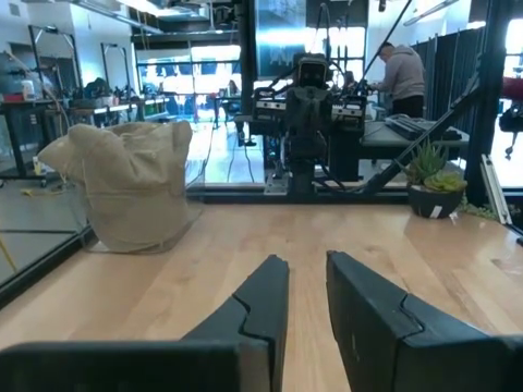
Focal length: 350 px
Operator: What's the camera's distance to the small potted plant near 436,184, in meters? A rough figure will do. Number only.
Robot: 0.66
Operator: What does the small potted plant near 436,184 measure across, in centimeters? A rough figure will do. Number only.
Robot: 9
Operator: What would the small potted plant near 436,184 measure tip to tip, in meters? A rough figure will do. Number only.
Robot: 0.13
